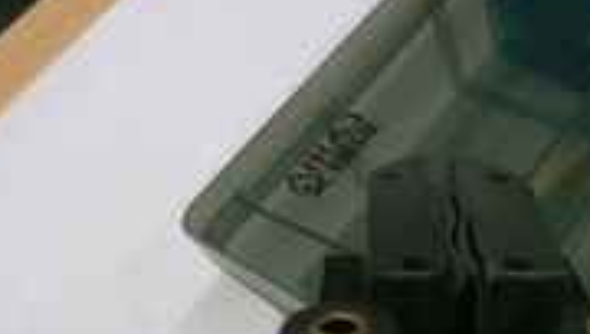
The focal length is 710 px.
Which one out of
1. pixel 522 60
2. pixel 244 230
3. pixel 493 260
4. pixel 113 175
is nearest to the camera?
pixel 493 260

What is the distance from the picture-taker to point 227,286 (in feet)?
0.755

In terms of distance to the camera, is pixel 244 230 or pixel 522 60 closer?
pixel 244 230

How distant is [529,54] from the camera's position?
0.226m

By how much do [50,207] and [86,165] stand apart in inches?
0.85

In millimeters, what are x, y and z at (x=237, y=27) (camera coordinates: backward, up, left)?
(-316, 58, 23)

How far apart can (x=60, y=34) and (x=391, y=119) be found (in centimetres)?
25.1

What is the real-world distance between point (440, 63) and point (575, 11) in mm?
44

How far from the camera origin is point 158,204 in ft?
0.876

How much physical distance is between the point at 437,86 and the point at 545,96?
3.5cm

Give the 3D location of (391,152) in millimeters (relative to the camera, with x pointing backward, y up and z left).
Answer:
(-227, 5, -31)

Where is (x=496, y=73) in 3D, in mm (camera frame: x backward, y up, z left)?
(-235, 31, -67)

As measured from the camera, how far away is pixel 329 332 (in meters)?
0.078

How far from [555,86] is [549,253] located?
0.493 feet

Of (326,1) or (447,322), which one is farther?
(326,1)

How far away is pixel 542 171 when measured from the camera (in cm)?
16.3

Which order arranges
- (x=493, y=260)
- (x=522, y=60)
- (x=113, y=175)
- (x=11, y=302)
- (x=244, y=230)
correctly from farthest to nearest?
(x=113, y=175)
(x=11, y=302)
(x=522, y=60)
(x=244, y=230)
(x=493, y=260)

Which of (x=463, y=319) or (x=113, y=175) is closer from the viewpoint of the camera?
(x=463, y=319)

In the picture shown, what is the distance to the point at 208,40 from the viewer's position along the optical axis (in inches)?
12.51

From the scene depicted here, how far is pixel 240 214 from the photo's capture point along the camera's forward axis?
19.3 cm

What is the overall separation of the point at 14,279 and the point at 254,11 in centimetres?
14.5

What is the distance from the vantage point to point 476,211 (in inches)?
3.84

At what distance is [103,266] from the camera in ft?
0.850
